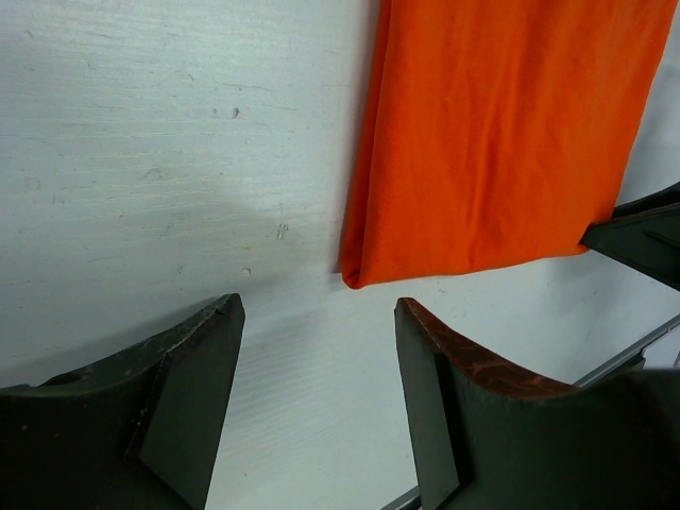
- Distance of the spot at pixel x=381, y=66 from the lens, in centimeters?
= 15.6
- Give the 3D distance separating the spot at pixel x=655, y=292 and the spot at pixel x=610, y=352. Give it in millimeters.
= 99
